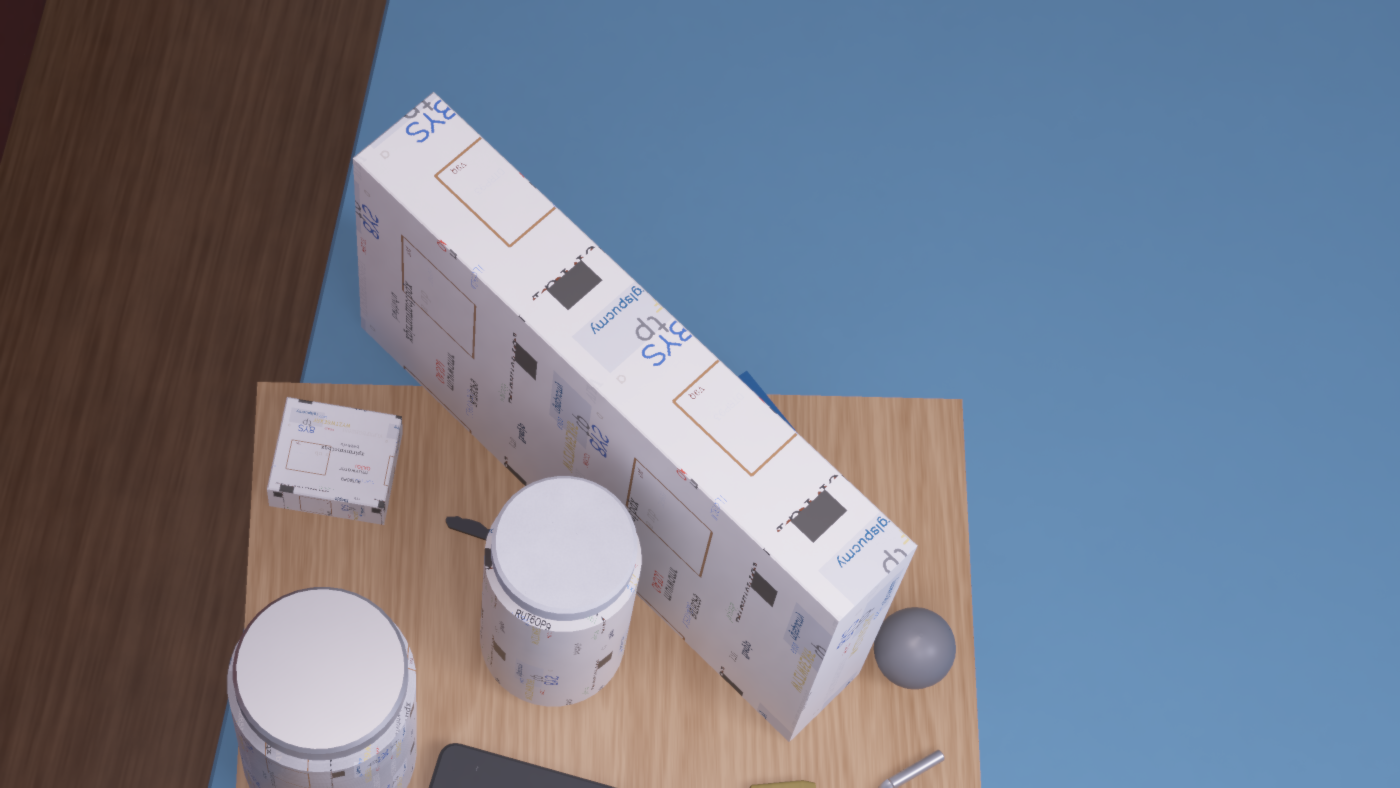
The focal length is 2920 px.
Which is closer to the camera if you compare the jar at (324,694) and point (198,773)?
the jar at (324,694)
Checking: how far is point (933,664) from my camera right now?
around 1.50 m
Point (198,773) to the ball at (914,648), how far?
around 0.84 m
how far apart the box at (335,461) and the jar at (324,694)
around 0.20 m
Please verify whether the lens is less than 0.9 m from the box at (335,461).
no
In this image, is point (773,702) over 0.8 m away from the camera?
yes
